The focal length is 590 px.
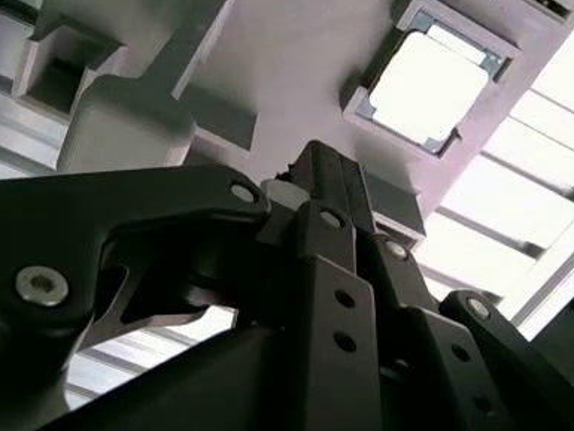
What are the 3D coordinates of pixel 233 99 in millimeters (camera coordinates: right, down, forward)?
(-26, -57, 288)

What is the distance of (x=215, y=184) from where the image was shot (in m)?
0.11

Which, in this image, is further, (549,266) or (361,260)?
(549,266)

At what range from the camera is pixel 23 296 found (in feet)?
0.23

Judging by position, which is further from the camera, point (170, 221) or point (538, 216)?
point (538, 216)

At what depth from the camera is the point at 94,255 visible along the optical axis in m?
0.08

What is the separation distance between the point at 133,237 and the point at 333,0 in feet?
0.66

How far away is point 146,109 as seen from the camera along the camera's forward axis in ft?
0.48

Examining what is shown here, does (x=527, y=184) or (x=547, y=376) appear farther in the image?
(x=527, y=184)

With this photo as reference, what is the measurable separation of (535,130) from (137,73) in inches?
7.87

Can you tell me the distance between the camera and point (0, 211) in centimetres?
8.0

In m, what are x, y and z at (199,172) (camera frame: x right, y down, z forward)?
(-0.017, -0.008, 0.115)

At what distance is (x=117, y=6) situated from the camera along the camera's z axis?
0.27 m

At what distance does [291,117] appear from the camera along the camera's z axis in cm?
29.2

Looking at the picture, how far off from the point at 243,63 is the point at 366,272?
7.17 inches

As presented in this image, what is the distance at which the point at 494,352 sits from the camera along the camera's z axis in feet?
0.36

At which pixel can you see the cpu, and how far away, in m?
[431, 93], 0.268 m

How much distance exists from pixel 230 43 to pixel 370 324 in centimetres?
21.1
